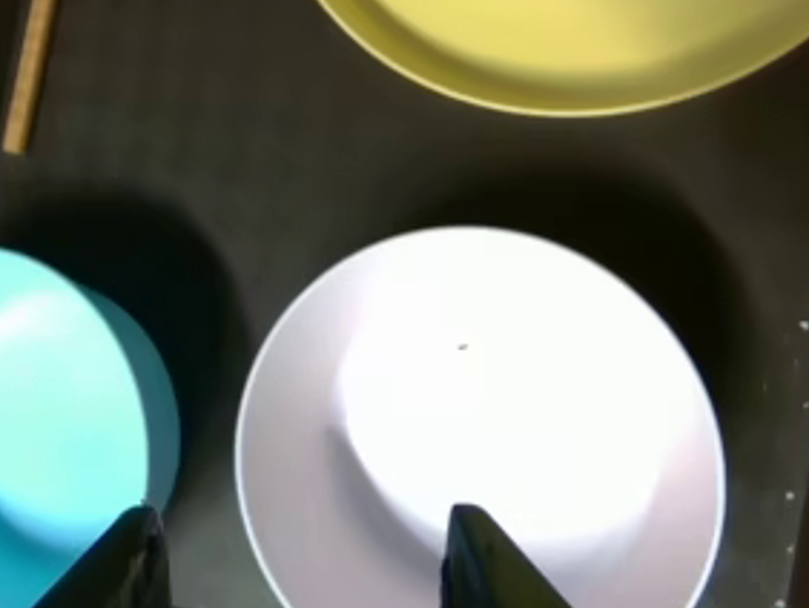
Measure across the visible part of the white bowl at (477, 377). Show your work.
True span ≈ 12.2 cm
Edges: (241, 504), (712, 416)
Apparent span = sqrt((712 - 241)^2 + (504 - 416)^2) = 479 px
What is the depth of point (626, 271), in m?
0.263
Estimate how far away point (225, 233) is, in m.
0.303
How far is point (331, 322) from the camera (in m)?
0.265
